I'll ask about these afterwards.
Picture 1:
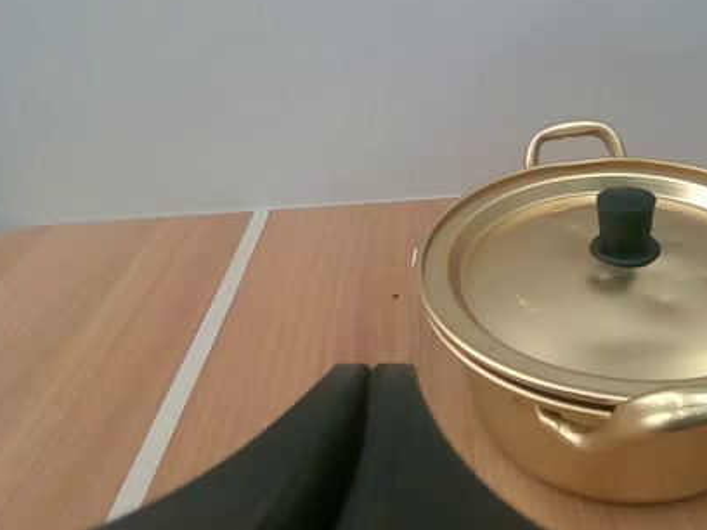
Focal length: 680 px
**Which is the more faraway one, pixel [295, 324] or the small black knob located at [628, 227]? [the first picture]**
pixel [295, 324]

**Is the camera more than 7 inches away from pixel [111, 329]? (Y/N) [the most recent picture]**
Y

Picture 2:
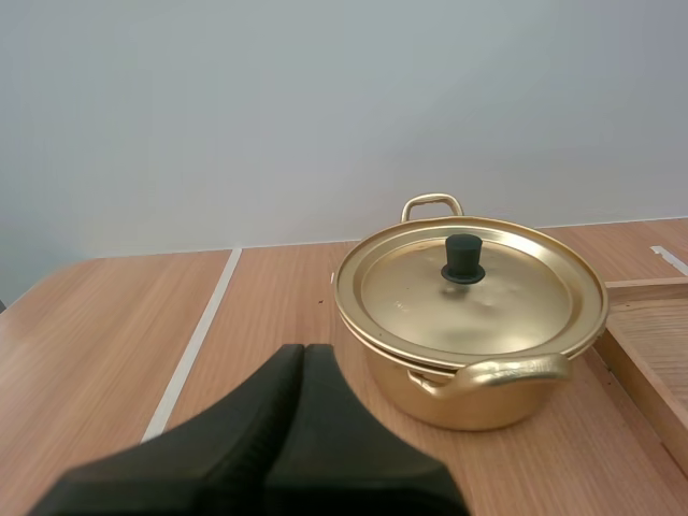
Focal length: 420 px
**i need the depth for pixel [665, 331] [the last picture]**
approximately 12.1 inches

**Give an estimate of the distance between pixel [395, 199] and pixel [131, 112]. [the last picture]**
approximately 11.1 inches

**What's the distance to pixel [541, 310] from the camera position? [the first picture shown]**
approximately 9.7 inches

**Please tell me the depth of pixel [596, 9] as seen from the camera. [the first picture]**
approximately 15.4 inches

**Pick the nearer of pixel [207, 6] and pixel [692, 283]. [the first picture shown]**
pixel [692, 283]

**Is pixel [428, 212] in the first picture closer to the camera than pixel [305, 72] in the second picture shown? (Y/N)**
N

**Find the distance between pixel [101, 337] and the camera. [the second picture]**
approximately 14.3 inches

